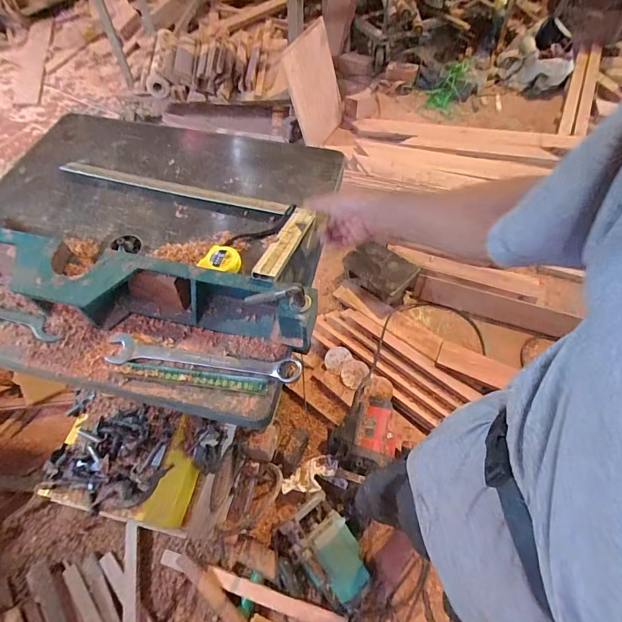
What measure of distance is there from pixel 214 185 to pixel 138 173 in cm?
15.5

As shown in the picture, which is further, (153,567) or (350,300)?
(350,300)

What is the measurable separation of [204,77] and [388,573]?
2122mm

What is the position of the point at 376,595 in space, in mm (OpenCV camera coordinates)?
(183, 794, 1063)

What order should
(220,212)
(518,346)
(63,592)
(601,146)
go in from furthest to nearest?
(518,346) > (63,592) > (220,212) > (601,146)

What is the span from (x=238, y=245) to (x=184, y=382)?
250mm

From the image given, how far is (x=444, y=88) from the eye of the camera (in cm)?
246.5

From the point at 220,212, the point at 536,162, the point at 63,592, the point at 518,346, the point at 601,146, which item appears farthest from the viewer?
the point at 536,162

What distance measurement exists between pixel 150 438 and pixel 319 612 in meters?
0.644

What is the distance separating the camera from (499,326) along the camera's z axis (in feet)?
4.978

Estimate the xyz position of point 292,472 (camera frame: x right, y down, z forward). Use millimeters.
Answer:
(-59, 506, 1191)

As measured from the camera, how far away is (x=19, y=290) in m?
0.517

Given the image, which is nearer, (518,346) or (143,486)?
(143,486)

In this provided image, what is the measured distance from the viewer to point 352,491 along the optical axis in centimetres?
118.8

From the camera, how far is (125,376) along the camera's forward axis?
524 millimetres

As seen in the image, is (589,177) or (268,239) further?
(268,239)

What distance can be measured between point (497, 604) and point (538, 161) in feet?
7.473

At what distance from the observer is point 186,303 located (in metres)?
0.568

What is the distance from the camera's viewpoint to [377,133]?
212.9 centimetres

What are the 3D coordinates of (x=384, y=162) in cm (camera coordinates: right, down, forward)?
(37.5, -75.6, 194.1)

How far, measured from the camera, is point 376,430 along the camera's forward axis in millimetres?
1157

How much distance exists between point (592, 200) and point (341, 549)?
1064 millimetres

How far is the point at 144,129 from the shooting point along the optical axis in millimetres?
809
